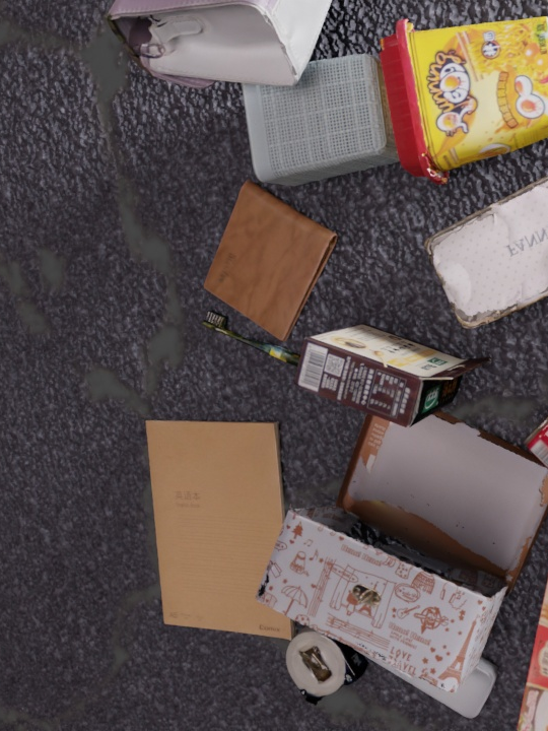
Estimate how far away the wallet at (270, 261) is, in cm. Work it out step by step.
Opposite edges: (293, 207), (239, 312)
Physical size ≈ 10.7 cm
Size in pixels = √((293 - 239)² + (312 - 207)²) = 118 px
Focal length ≈ 930 px
Distance = focal length × physical size / size in pixels = 930 × 10.7 / 118 = 84.3 cm
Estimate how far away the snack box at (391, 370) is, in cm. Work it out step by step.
Opposite edges: (301, 351), (456, 395)
Physical size ≈ 13.1 cm
Size in pixels = √((456 - 301)² + (395 - 351)²) = 161 px
Distance = focal length × physical size / size in pixels = 930 × 13.1 / 161 = 75.7 cm
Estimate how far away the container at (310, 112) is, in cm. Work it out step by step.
Opposite edges: (248, 134), (388, 108)
Physical size ≈ 11.7 cm
Size in pixels = √((388 - 248)² + (134 - 108)²) = 142 px
Distance = focal length × physical size / size in pixels = 930 × 11.7 / 142 = 76.6 cm
